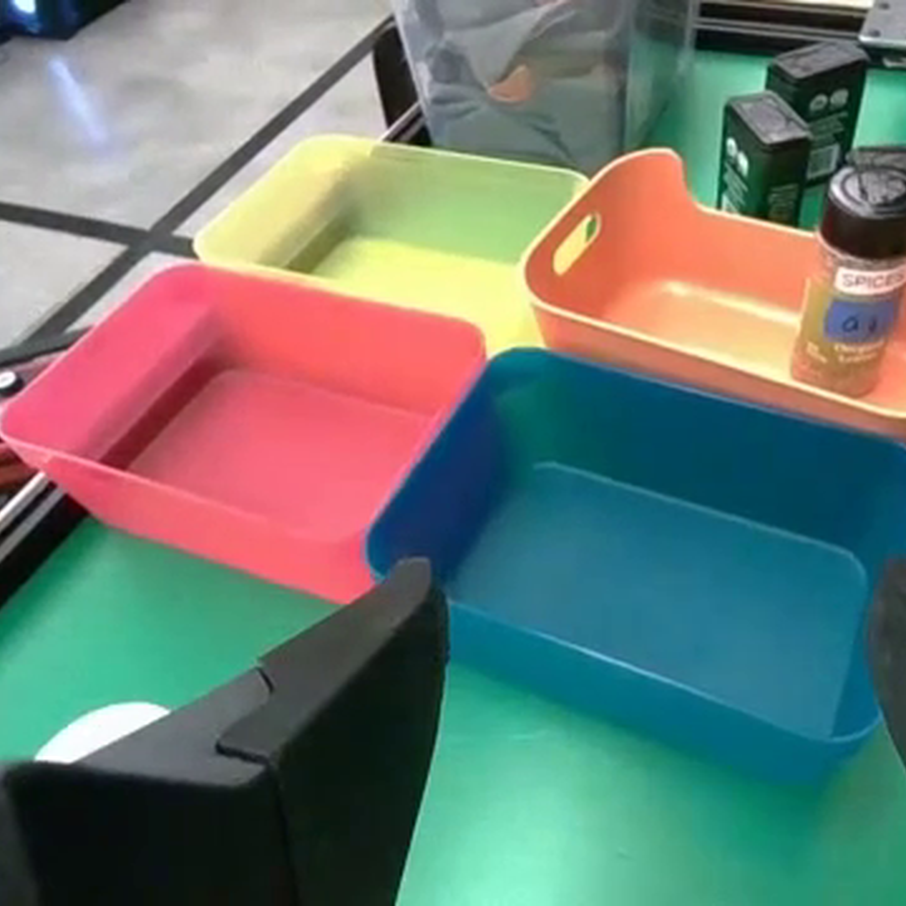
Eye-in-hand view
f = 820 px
1. For someone behind the camera facing the same way, is the orange bin at (663, 278) on their right-hand side?
(A) no
(B) yes
(B) yes
2. Relative to the orange bin at (663, 278), is steering to the right a move toward or away from it?
(A) toward
(B) away from
(A) toward
3. Is the cap at (877, 202)'s pixel x-coordinate greater than half the image width?
(A) yes
(B) no
(A) yes
